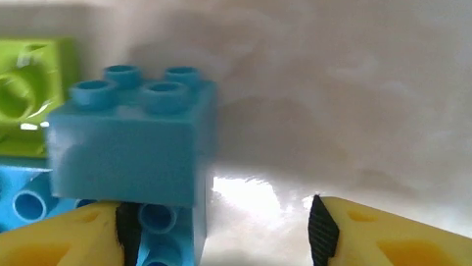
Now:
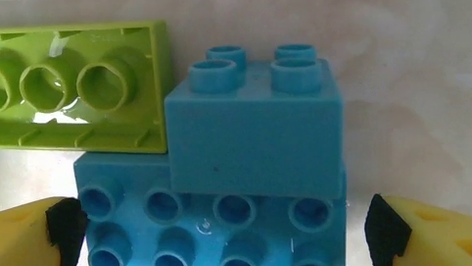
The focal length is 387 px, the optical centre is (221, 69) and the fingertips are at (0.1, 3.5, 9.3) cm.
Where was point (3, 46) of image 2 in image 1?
out of view
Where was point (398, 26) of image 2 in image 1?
[277, 27]
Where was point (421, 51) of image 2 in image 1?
[299, 49]
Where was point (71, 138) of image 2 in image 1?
out of view
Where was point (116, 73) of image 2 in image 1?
[24, 84]
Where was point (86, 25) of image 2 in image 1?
out of view
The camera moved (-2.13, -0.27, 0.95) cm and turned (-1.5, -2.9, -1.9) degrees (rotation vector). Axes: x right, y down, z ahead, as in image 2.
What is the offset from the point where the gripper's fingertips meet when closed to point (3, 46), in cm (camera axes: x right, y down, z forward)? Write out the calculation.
Match in image 1: out of view, so can't triangulate
Estimated depth ≈ 10.3 cm
Right of the camera = (x - centre x) · depth / focal length = (3 - 221) · 10.3 / 387 = -5.8 cm
Down from the camera = (y - centre y) · depth / focal length = (46 - 69) · 10.3 / 387 = -0.6 cm
From the fingertips = (right, down, depth) - fingertips = (-5.8, -0.6, 10.3) - (0.1, 3.5, 9.3) = (-5.9, -4.1, 1.0) cm
Would closing now pinch that exact spot? no
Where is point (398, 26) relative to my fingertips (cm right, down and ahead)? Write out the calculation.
Match in image 1: (277, 27)
Lens distortion: small
With the camera's turn undone = (277, 27) rotated by (1.5, 2.9, 1.9) degrees = (299, 19)
Parallax in x = 299 - 398 = -99 px
Pixels from centre = 299 - 221 = 78 px
Depth = (focal length · move right - pixels from centre · move ahead) / parallax = (387 · (-2.13) - 78 · 0.95) / (-99) = (-824.31 - 74.1) / (-99) = -898.41 / (-99) = 9.1 cm
Right of the camera = (x - centre x) · depth / focal length = (398 - 221) · 9.1 / 387 = 4.2 cm
Down from the camera = (y - centre y) · depth / focal length = (26 - 69) · 9.1 / 387 = -1.0 cm
From the fingertips = (right, down, depth) - fingertips = (4.2, -1.0, 9.1) - (0.1, 3.5, 9.3) = (4.1, -4.5, -0.2) cm
Would closing now pinch that exact spot? no
